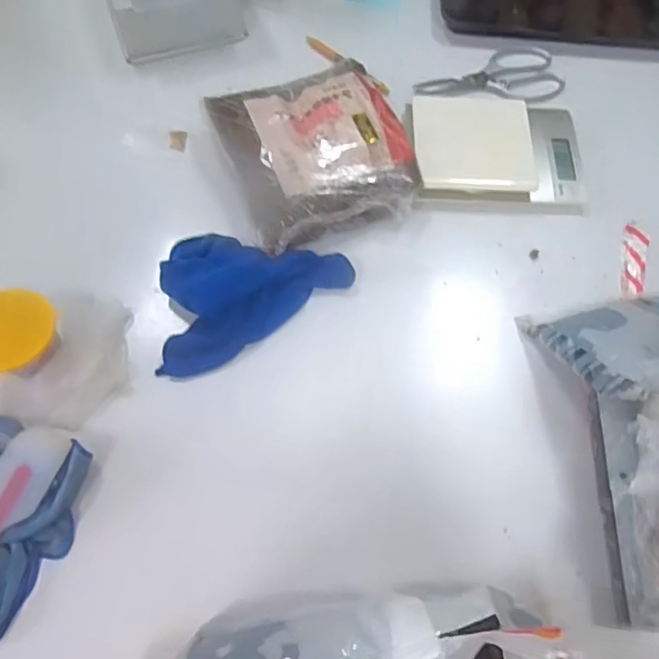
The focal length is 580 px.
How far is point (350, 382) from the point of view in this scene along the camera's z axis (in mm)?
591

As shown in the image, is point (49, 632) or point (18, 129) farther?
point (18, 129)

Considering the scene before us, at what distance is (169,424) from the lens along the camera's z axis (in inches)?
22.41

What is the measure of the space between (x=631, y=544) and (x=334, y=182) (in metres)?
0.439

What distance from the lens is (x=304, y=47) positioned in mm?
796

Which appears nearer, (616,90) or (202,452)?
(202,452)

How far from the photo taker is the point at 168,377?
22.77 inches

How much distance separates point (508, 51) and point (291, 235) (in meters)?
0.444

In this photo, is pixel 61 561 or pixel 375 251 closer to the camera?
pixel 61 561

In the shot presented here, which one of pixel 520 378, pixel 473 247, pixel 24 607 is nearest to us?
pixel 24 607

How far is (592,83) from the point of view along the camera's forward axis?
30.77 inches

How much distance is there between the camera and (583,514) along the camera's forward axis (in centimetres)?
53.3

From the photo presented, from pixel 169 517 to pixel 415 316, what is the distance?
1.043 feet

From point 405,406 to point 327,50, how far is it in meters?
0.501

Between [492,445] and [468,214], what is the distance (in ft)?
0.885

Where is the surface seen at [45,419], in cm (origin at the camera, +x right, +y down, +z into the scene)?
(-27.0, 8.6, 55.2)

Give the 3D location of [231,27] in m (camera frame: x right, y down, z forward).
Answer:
(-0.130, -0.400, 0.769)

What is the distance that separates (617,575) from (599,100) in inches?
23.38

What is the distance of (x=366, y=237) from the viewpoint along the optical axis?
0.649 metres

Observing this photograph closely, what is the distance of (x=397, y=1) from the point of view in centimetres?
83.4

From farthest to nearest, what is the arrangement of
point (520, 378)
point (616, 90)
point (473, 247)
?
point (616, 90)
point (473, 247)
point (520, 378)

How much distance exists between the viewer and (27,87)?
2.276ft

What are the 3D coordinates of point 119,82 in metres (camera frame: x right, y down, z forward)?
(-0.264, -0.312, 0.732)
